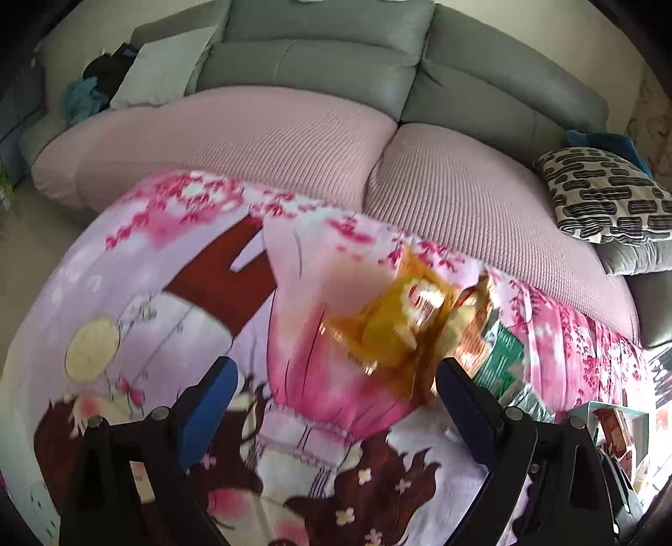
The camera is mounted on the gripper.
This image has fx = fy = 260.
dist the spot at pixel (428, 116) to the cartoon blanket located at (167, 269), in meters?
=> 0.783
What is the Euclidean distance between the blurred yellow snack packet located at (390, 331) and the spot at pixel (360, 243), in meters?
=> 0.117
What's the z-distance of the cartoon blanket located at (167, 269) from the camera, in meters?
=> 0.188
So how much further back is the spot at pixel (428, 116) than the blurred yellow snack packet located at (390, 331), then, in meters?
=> 0.461
